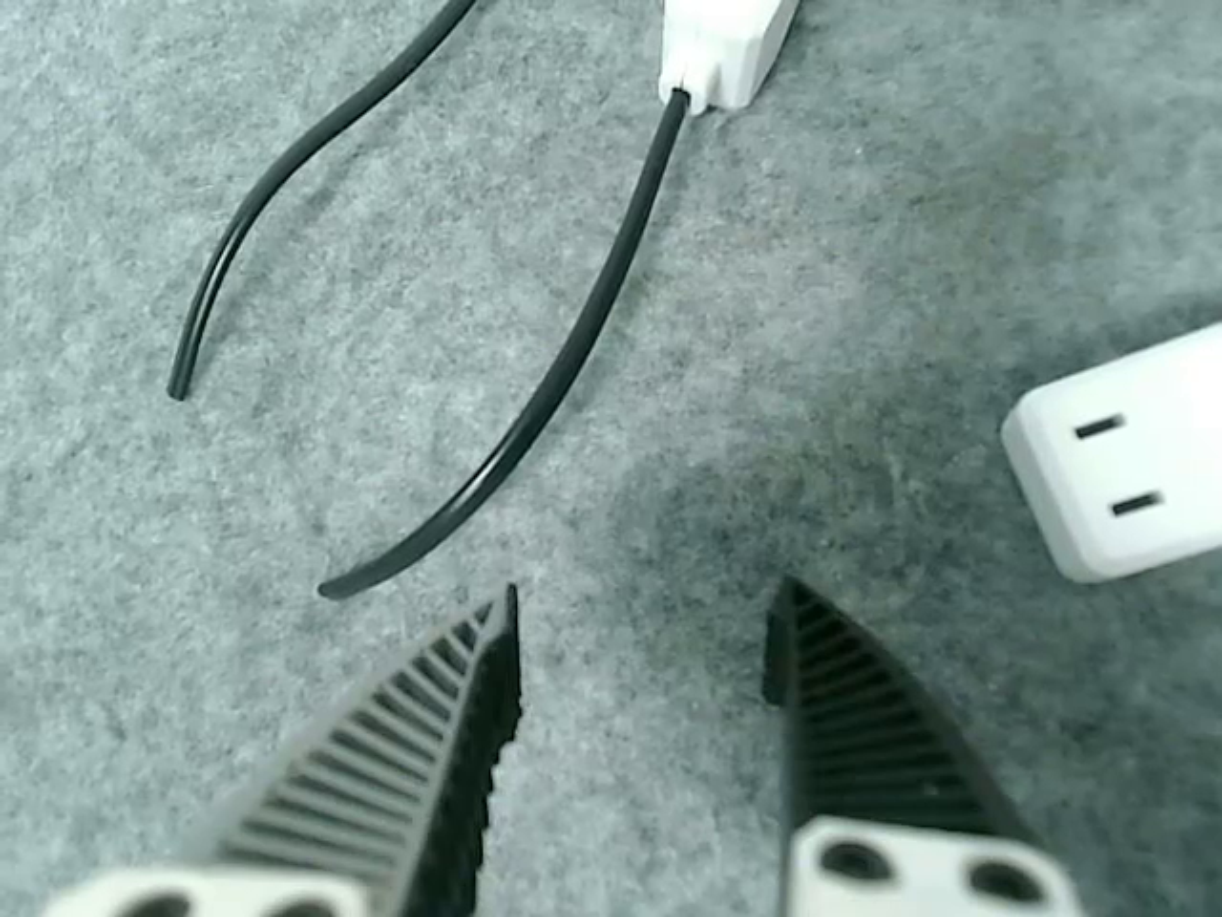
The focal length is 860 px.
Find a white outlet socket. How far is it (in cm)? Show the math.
Pixel: (1117, 480)
Endpoints: (1105, 364), (1171, 562)
Apparent size = √((1171 − 1105)² + (562 − 364)²) = 209 px
Physical size ≈ 3.0 cm
Distance from the camera = focal length × physical size / apparent size = 860 × 3.0 / 209 = 12.3 cm
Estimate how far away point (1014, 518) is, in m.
0.145
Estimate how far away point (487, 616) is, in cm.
12.0
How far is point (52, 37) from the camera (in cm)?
23.4
